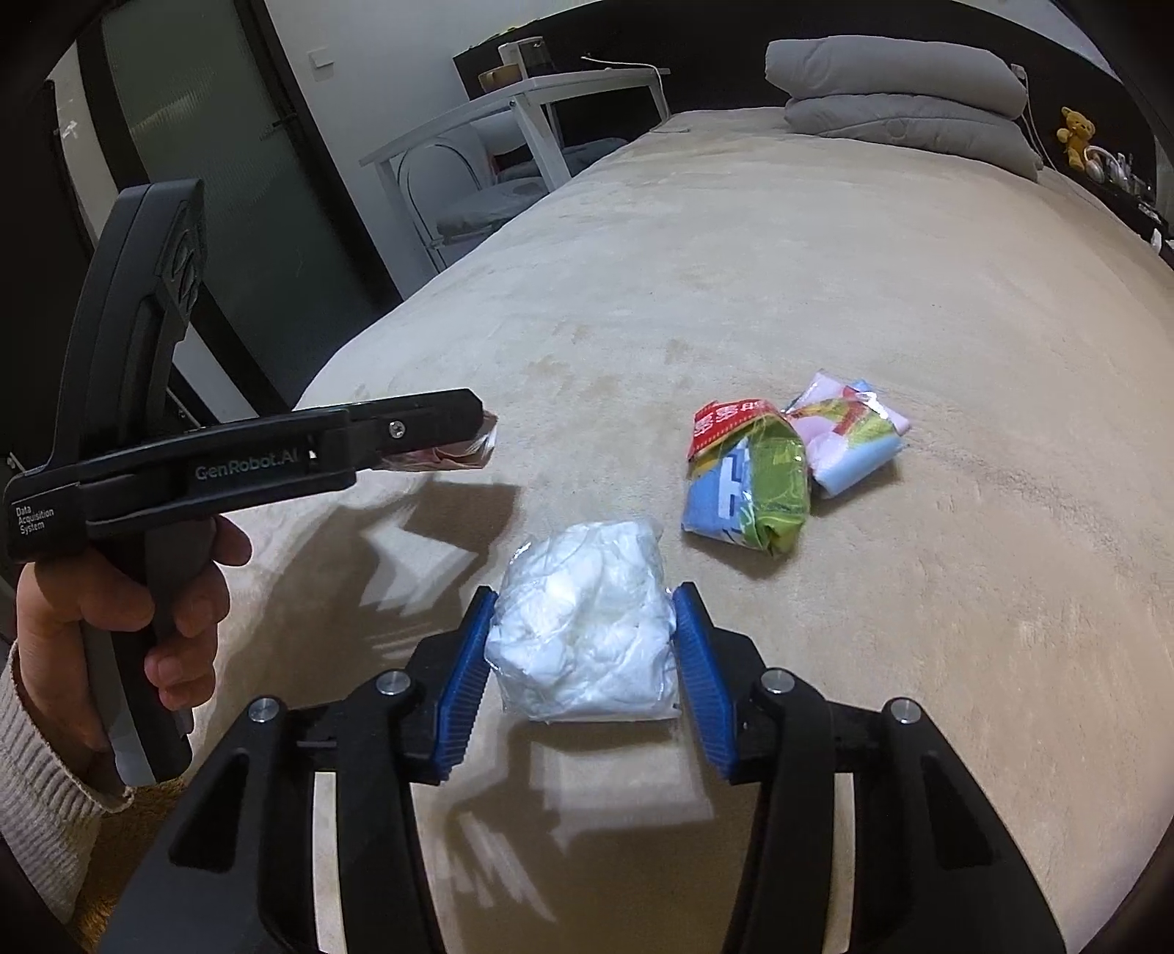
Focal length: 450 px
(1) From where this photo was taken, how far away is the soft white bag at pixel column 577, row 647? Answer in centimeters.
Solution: 9.8 cm
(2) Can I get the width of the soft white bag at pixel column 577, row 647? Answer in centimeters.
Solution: 4.4 cm
